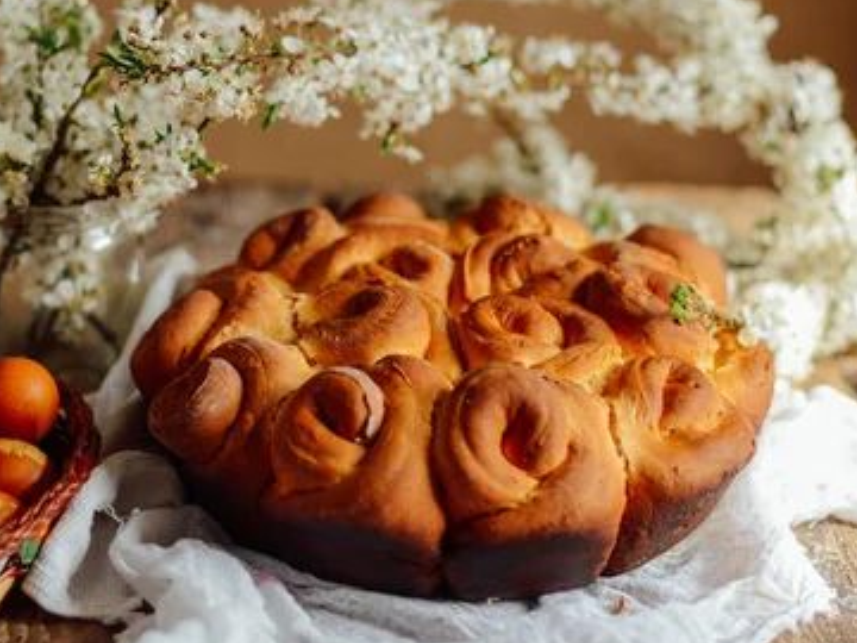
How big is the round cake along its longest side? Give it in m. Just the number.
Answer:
0.265
